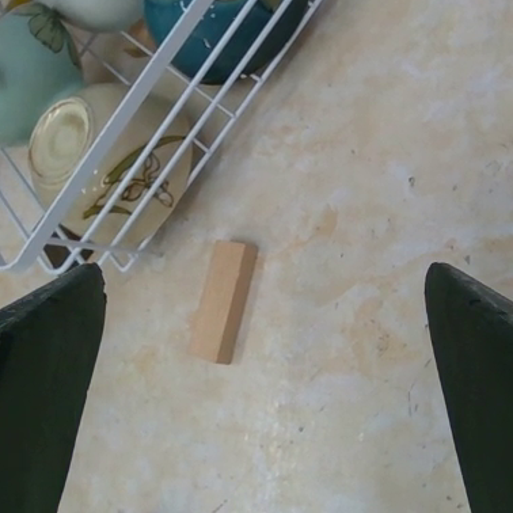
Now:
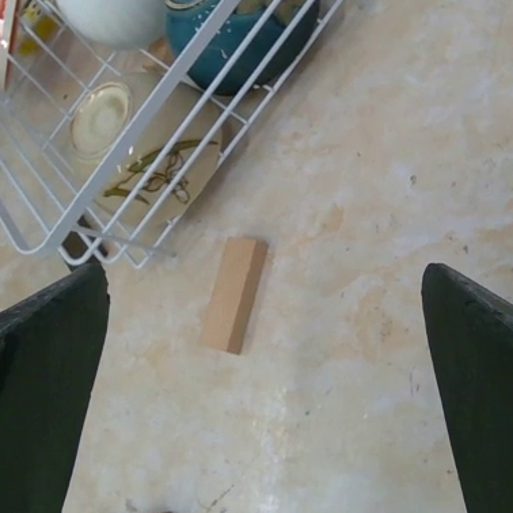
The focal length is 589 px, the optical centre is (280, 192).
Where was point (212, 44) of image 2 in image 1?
[195, 31]
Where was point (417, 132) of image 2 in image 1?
[416, 128]
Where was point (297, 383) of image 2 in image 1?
[290, 397]
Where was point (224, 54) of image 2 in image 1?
[208, 44]
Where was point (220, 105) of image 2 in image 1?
[206, 96]
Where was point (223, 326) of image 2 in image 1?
[212, 334]
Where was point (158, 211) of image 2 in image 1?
[139, 216]
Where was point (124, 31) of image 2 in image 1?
[102, 13]
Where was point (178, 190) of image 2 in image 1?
[160, 193]
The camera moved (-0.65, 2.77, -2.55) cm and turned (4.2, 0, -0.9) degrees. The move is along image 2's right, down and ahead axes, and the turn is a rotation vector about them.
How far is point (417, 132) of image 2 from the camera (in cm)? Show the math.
Same point in image 1: (416, 128)
Lens distortion: small
With the camera's turn undone = (416, 128) rotated by (-4.2, 0, 0.9) degrees = (416, 174)
Shift in y = 174 − 132 = 42 px
Pixels from centre = 174 − 192 = -18 px
Depth = (focal length × move down − pixels from centre × move ahead) ÷ shift = (589 × 2.77 − (-18) × (-2.55)) ÷ 42 = (1631.53 − 45.9) ÷ 42 = 1585.63 ÷ 42 = 37.8 cm
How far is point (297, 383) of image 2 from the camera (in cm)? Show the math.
Same point in image 1: (290, 397)
Lens distortion: small
With the camera's turn undone = (290, 397) rotated by (-4.2, 0, 0.9) degrees = (287, 447)
Shift in y = 447 − 383 = 64 px
Pixels from centre = 447 − 192 = 255 px
Depth = (focal length × move down − pixels from centre × move ahead) ÷ shift = (589 × 2.77 − 255 × (-2.55)) ÷ 64 = (1631.53 − (-650.25)) ÷ 64 = 2281.78 ÷ 64 = 35.7 cm
